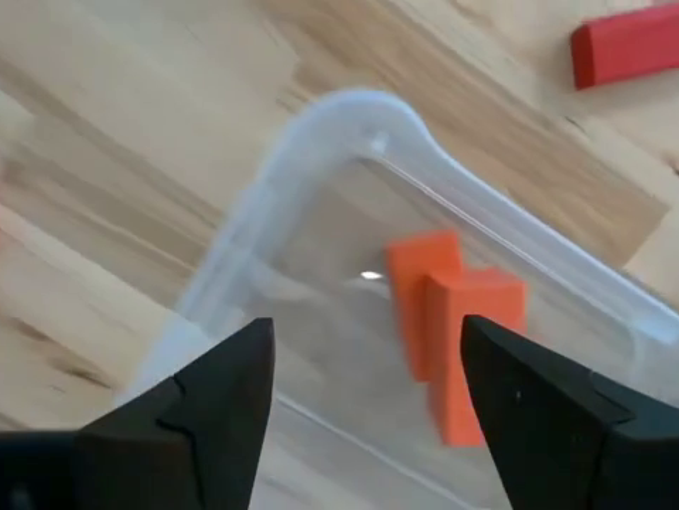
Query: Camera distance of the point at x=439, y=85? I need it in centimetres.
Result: 19.7
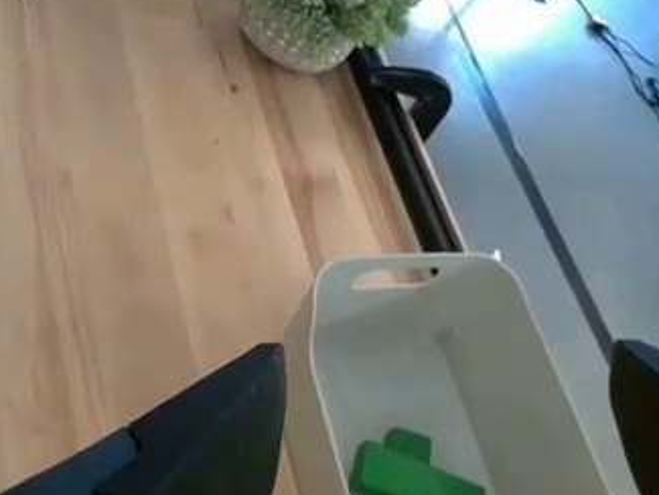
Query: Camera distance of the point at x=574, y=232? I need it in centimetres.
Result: 211.4
